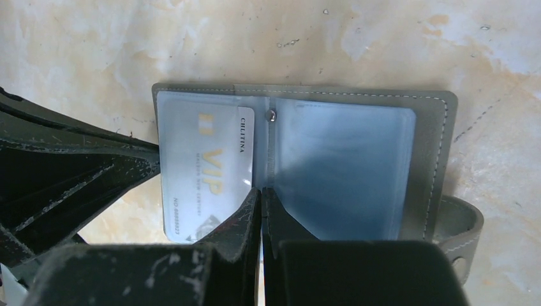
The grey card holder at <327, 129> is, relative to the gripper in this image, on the right.
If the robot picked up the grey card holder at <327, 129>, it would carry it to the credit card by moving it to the left in the frame.
